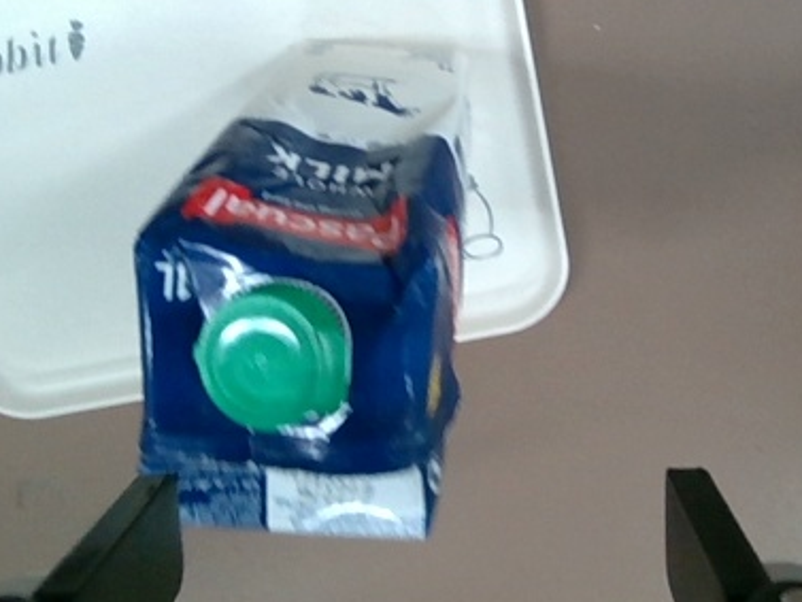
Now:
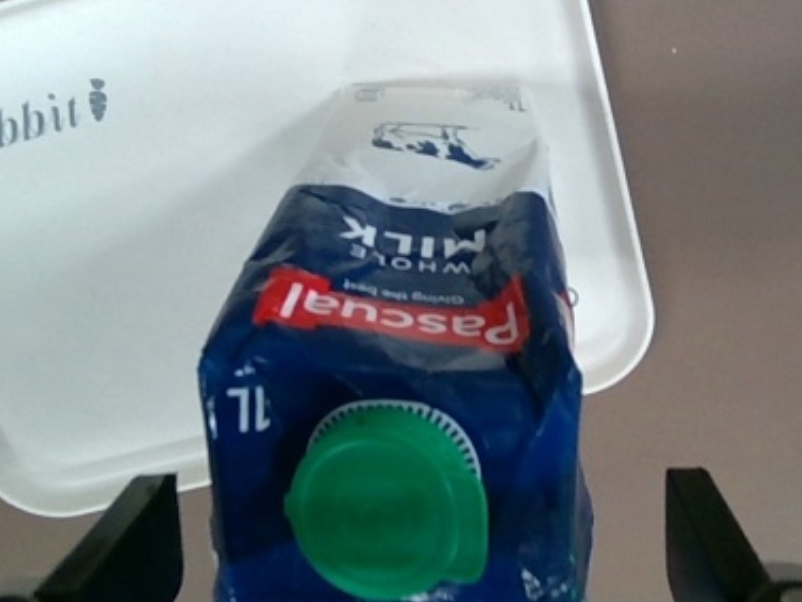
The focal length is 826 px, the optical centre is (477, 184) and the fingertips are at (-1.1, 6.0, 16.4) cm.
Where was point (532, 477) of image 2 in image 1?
[392, 343]
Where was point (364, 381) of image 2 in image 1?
[266, 265]
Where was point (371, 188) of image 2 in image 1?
[302, 124]
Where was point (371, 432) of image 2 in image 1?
[266, 302]
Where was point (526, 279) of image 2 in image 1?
[411, 199]
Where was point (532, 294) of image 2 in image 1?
[414, 210]
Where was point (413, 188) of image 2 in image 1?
[338, 127]
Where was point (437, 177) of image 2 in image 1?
[361, 120]
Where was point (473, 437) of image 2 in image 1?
[346, 309]
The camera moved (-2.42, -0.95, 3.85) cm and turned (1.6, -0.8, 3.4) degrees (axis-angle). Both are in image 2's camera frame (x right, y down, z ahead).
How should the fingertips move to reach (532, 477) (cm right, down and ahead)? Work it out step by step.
Match in image 1: (392, 343)
Lens distortion: small
Corrected for the turn = (392, 343) rotated by (-1.6, 0.8, -3.4) degrees = (413, 371)
Shift in x = 413 - 532 = -119 px
Pixels from centre = 413 - 477 = -64 px
Depth = (focal length * move right - pixels from centre * move ahead) / shift = (826 * (-2.42) - (-64) * 3.85) / (-119) = (-1998.92 - (-246.4)) / (-119) = -1752.52 / (-119) = 14.7 cm
Right of the camera = (x - centre x) * depth / focal length = (532 - 477) * 14.7 / 826 = 1.0 cm
Down from the camera = (y - centre y) * depth / focal length = (477 - 184) * 14.7 / 826 = 5.2 cm
From the fingertips = (right, down, depth) - fingertips = (1.0, 5.2, 14.7) - (-1.1, 6.0, 16.4) = (2.1, -0.8, -1.7) cm
Between the fingers? maybe
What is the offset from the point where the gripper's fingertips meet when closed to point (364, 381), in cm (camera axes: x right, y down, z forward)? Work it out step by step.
Match in image 1: (266, 265)
Lens distortion: small
Corrected for the turn = (266, 265) rotated by (-1.6, 0.8, -3.4) degrees = (283, 300)
Shift in x = 283 - 364 = -81 px
Pixels from centre = 283 - 477 = -194 px
Depth = (focal length * move right - pixels from centre * move ahead) / shift = (826 * (-2.42) - (-194) * 3.85) / (-81) = (-1998.92 - (-746.9)) / (-81) = -1252.02 / (-81) = 15.5 cm
Right of the camera = (x - centre x) * depth / focal length = (364 - 477) * 15.5 / 826 = -2.1 cm
Down from the camera = (y - centre y) * depth / focal length = (381 - 184) * 15.5 / 826 = 3.7 cm
From the fingertips = (right, down, depth) - fingertips = (-2.1, 3.7, 15.5) - (-1.1, 6.0, 16.4) = (-1.0, -2.3, -0.9) cm
Between the fingers? no
